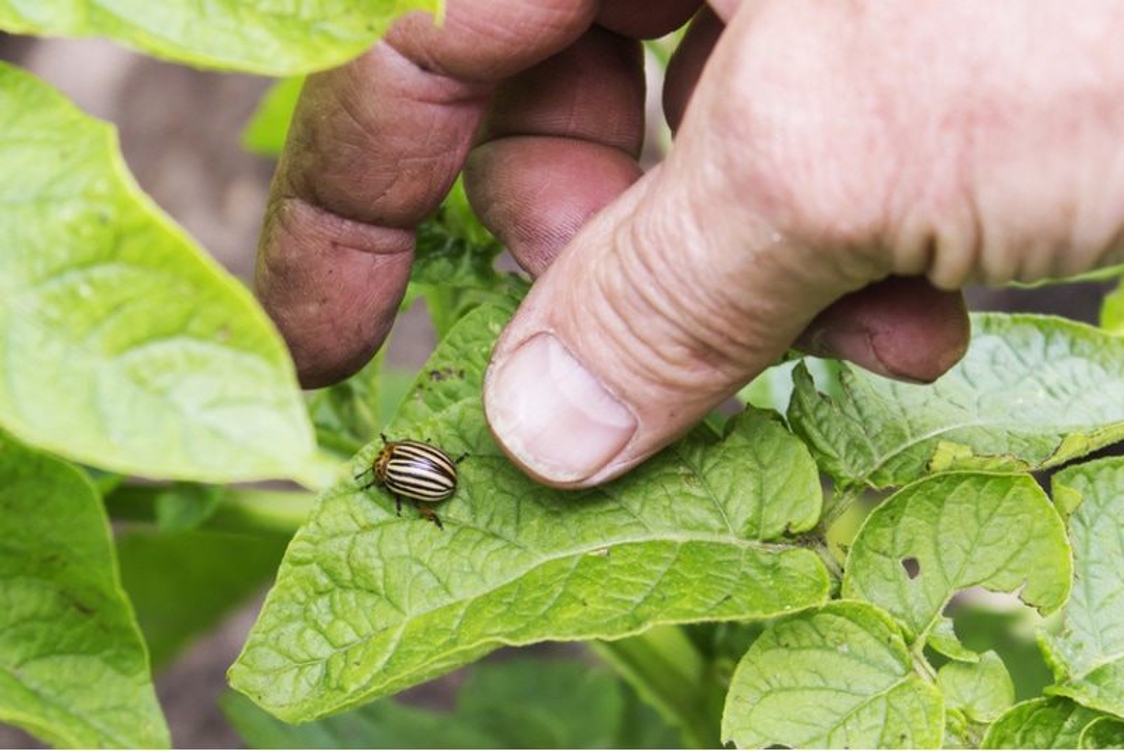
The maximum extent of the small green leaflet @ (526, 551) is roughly 0.06 m.
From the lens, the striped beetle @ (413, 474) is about 0.20 m away.
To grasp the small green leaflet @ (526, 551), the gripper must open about 0.04 m.
